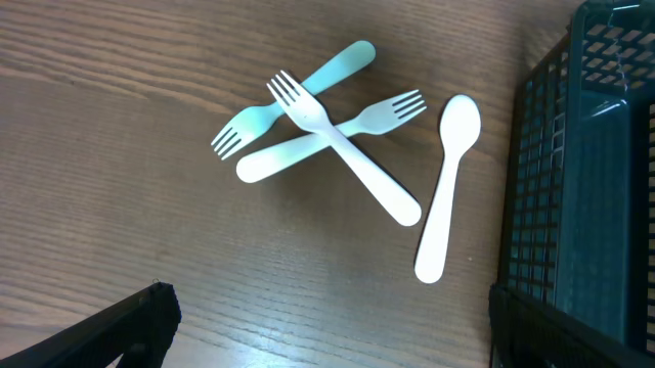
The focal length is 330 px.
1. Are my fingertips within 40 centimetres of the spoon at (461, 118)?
yes
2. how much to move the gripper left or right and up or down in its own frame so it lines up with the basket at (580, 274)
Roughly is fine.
right by 20 centimetres, down by 11 centimetres
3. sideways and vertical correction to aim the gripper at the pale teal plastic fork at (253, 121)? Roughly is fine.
left by 6 centimetres, up by 0 centimetres
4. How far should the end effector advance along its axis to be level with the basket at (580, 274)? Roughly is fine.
13 centimetres
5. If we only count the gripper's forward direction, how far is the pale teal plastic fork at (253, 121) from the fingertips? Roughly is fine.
19 centimetres
